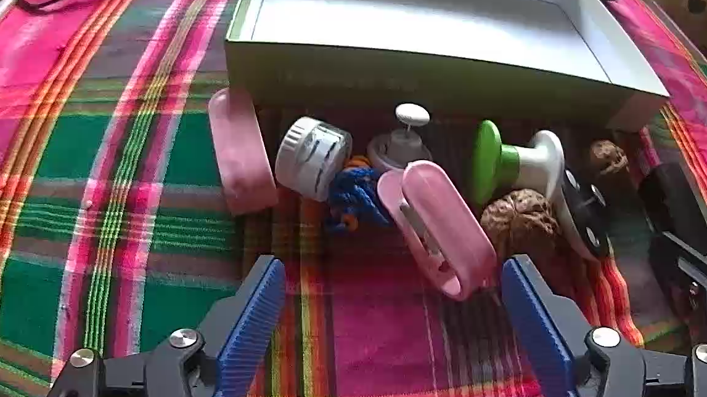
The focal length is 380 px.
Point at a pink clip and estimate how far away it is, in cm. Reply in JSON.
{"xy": [440, 231], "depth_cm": 11.6}
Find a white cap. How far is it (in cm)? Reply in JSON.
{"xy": [310, 157], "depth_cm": 12.5}
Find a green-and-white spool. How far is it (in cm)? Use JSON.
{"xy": [511, 160], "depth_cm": 14.1}
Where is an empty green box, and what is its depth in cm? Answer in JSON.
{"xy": [431, 80], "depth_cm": 16.0}
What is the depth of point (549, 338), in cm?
7.7
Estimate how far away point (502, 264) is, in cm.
12.6
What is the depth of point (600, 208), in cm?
15.3
